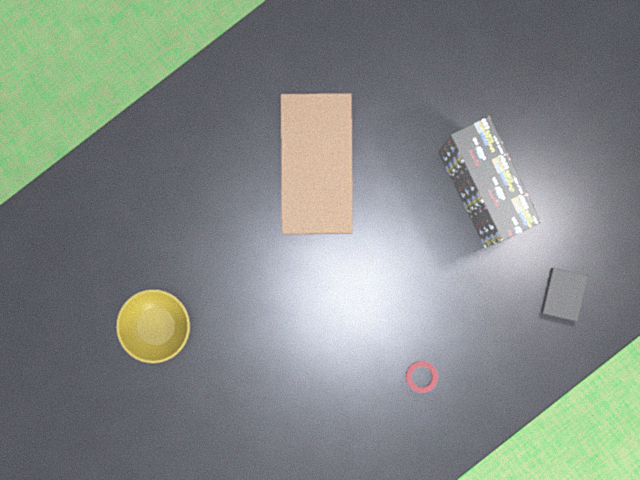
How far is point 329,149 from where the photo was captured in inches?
82.18

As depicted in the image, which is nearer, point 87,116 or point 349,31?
point 349,31

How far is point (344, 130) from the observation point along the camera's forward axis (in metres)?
2.089

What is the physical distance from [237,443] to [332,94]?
0.550m

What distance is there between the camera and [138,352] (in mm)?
2079

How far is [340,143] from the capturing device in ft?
6.850

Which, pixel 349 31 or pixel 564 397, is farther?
pixel 564 397

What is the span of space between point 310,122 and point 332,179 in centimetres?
9.3

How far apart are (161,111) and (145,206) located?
14.9cm

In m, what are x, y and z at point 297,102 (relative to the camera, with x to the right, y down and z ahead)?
(-0.034, -0.209, 2.091)

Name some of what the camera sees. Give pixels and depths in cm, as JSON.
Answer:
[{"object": "box", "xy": [488, 183], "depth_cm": 190.4}]

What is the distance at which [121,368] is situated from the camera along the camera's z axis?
2102mm

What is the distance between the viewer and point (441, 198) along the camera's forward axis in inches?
83.23

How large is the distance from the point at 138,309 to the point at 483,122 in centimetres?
60.0

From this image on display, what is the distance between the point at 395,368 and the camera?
6.893 feet

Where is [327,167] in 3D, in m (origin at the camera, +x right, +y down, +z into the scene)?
(0.011, -0.110, 2.086)

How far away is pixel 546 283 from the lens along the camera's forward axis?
2.107m
